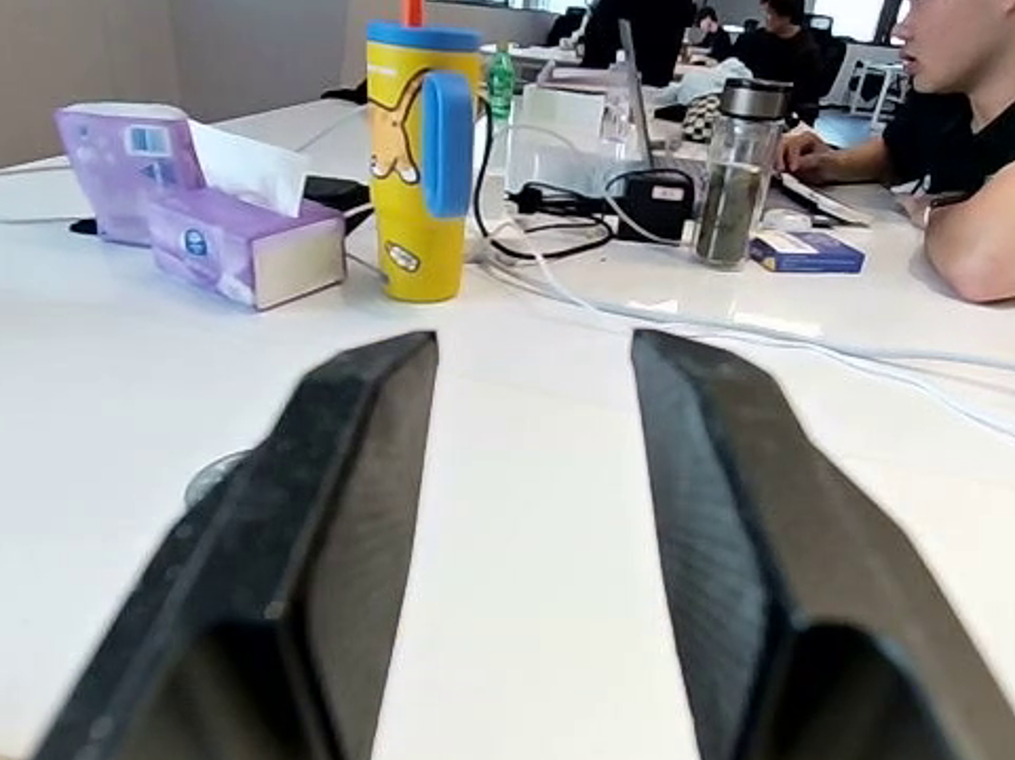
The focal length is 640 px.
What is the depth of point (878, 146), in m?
1.072
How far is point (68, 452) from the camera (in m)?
0.310
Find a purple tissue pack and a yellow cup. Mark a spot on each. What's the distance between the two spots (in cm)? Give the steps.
Purple tissue pack: pixel (226, 245), depth ≈ 46.5 cm
Yellow cup: pixel (425, 66), depth ≈ 43.2 cm
Difference in the image plane ≈ 19.0 cm
Depth difference = 46.5 − 43.2 = 3.3 cm
Total distance = √(difference in the image plane² + depth difference²) = √(19.0² + 3.3²) = 19.3 cm
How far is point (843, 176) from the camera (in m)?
1.076
